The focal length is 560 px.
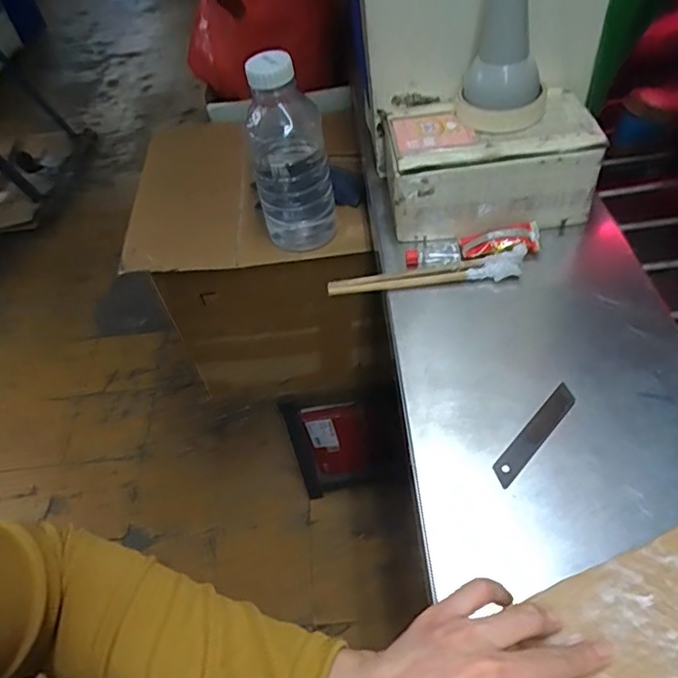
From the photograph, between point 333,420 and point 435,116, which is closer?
point 435,116

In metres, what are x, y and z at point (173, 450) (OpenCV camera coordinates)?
(-0.404, 0.272, 1.377)

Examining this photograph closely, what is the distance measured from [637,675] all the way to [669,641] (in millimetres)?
28

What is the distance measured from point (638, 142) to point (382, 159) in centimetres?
31.2

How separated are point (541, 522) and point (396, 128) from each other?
15.45 inches

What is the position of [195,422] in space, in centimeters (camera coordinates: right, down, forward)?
(-37.1, 21.7, 145.9)

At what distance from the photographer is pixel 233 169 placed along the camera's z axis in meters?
0.92

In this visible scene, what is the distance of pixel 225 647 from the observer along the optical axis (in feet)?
1.01

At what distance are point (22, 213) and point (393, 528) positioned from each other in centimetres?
168.1

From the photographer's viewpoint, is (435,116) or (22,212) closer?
(435,116)

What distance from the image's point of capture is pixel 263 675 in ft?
0.96

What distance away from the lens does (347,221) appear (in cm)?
75.4

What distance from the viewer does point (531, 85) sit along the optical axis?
53.7 centimetres

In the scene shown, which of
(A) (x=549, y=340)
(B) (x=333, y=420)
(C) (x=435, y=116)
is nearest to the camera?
(A) (x=549, y=340)

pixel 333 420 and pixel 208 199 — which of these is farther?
pixel 333 420

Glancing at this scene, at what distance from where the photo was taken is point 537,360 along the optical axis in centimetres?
47.3

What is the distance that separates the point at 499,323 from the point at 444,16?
0.31 m

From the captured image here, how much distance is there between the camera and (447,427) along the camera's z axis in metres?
0.44

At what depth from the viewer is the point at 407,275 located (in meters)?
0.54

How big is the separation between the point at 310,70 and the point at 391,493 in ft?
2.72

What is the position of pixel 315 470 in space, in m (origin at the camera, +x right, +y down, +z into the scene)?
(-0.050, 0.281, 1.200)

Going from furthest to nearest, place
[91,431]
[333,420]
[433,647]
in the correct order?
1. [91,431]
2. [333,420]
3. [433,647]

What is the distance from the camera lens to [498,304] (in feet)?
1.72
